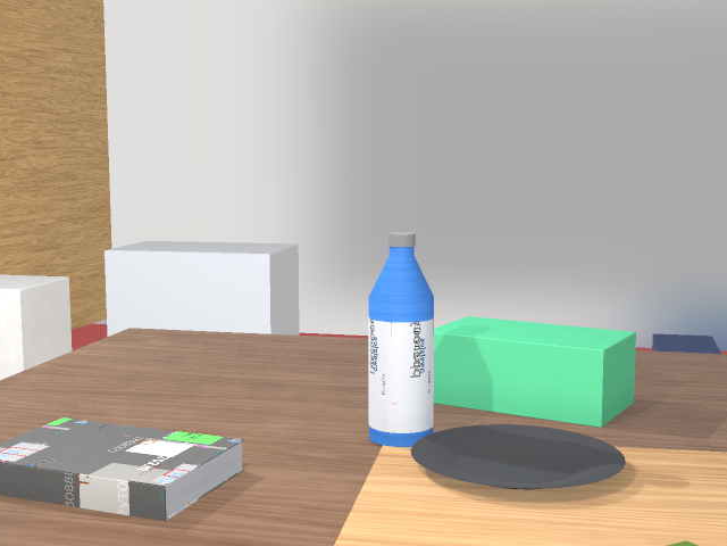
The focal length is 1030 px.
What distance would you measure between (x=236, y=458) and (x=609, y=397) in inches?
17.64

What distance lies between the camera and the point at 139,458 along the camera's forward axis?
0.95 metres

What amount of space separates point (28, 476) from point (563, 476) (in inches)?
19.60

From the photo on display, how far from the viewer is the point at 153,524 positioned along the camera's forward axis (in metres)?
0.87

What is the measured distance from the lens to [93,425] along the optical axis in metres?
1.06

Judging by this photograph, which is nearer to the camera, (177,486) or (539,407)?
(177,486)

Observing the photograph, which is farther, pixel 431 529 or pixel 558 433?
pixel 558 433

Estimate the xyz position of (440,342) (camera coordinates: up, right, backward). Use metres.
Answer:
(-0.085, 0.094, -1.263)

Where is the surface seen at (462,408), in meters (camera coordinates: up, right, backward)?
(-0.165, 0.120, -1.252)

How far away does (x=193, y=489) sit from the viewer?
3.045ft

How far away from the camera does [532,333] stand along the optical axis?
1258 millimetres

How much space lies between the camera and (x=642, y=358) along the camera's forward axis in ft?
5.04

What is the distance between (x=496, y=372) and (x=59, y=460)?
527 millimetres

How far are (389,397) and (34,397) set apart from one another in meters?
0.50

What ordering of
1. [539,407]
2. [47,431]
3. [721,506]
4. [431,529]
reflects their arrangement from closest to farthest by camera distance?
[431,529]
[721,506]
[47,431]
[539,407]

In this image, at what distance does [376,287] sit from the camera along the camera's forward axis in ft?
3.57

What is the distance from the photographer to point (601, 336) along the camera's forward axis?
4.082 ft
